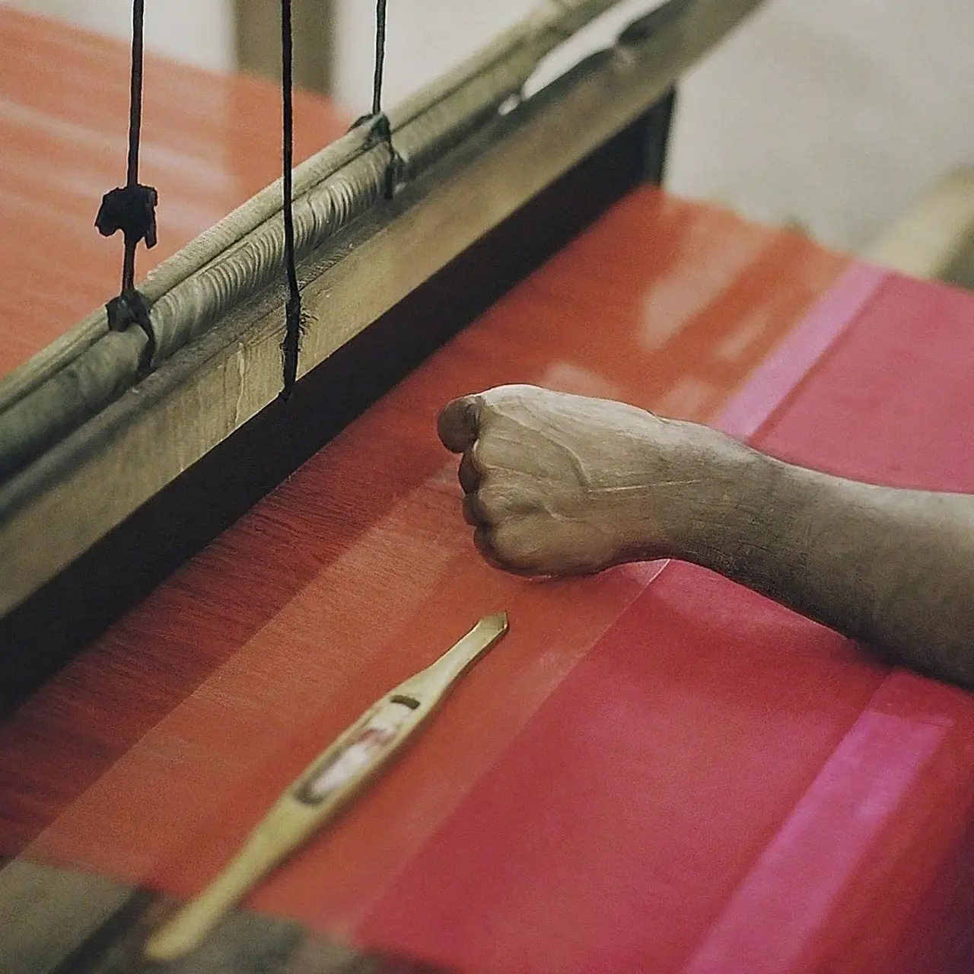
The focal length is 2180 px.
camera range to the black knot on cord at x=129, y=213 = 1.1 metres
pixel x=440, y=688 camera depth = 1.2 metres
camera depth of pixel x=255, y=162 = 1.7 metres
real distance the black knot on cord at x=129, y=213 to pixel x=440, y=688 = 0.3 metres
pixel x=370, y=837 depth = 1.1 metres
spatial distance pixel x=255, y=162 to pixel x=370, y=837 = 0.7 metres
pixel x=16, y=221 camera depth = 1.5 metres
